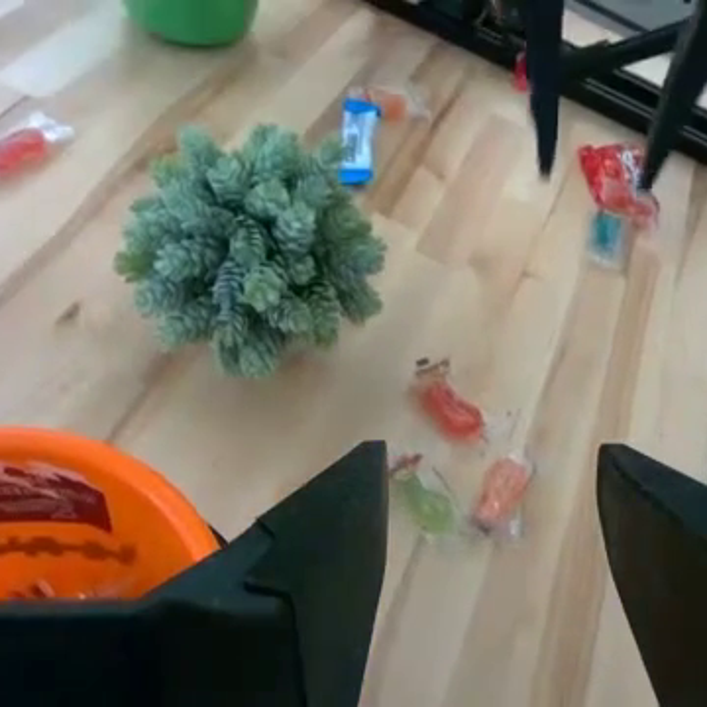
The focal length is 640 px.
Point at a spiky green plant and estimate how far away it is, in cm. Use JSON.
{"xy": [250, 254], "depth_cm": 31.2}
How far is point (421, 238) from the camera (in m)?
0.518
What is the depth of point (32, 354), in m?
0.382
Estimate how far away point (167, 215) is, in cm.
32.1
